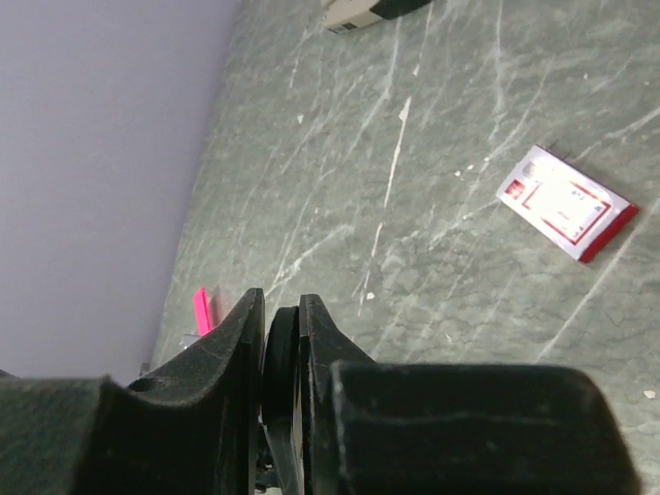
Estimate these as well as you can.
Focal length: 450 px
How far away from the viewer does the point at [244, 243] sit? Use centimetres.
58.6 cm
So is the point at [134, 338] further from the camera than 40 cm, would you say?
yep
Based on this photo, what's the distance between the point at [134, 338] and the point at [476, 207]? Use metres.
0.670 m
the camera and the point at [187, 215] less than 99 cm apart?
yep
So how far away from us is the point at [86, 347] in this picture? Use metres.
0.730 m
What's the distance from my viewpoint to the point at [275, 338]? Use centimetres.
12.6 cm
